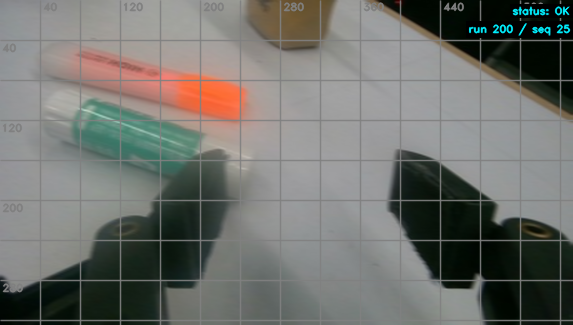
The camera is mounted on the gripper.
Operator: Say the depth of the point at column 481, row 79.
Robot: It's about 34.2 centimeters away.
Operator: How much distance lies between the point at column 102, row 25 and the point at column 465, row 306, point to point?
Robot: roughly 30.0 centimeters
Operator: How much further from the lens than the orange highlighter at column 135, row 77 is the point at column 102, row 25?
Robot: Depth difference is 5.1 centimeters.
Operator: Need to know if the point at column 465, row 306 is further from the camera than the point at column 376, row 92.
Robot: no
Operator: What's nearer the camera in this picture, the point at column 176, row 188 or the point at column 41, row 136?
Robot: The closer one is the point at column 176, row 188.
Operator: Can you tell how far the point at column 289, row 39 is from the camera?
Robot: About 26.1 centimeters from the camera.
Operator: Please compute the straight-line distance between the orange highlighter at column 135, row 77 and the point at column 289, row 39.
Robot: My estimate is 14.0 centimeters.
